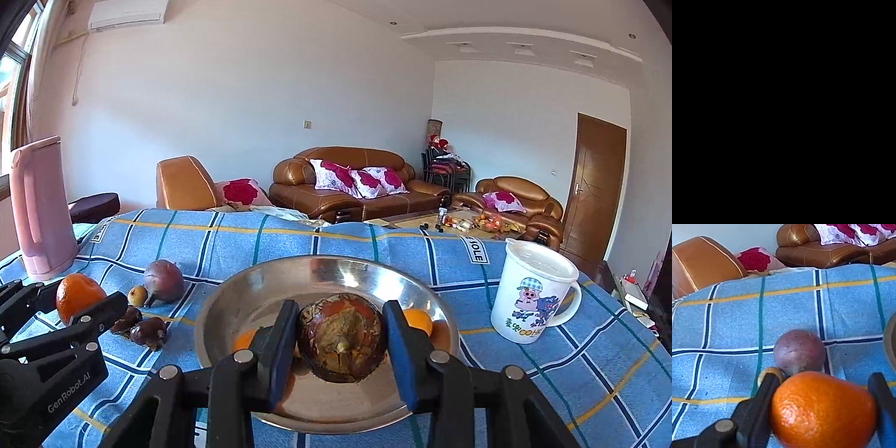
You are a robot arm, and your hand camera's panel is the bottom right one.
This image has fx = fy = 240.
Q: How far from the camera would you say the cloth located at column 751, row 325 is? Tell me briefly.
A: 31.9 centimetres, roughly.
Q: Please tell me the depth of the steel bowl located at column 893, row 333 as seen from the camera. Tell me briefly.
A: Roughly 23.3 centimetres from the viewpoint.
Q: Compute the depth of pixel column 778, row 243 in camera coordinates. Tell me briefly.
A: 254.6 centimetres.
Q: The steel bowl located at column 893, row 333 to the cloth located at column 751, row 325, how far? Tell me briefly.
A: It comes to 17.9 centimetres.
Q: What's the distance from my viewpoint to pixel column 892, row 385? Tell me briefly.
A: Depth: 21.3 centimetres.
Q: Depth estimate for pixel column 883, row 390, please. Tell me briefly.
A: Depth: 9.2 centimetres.
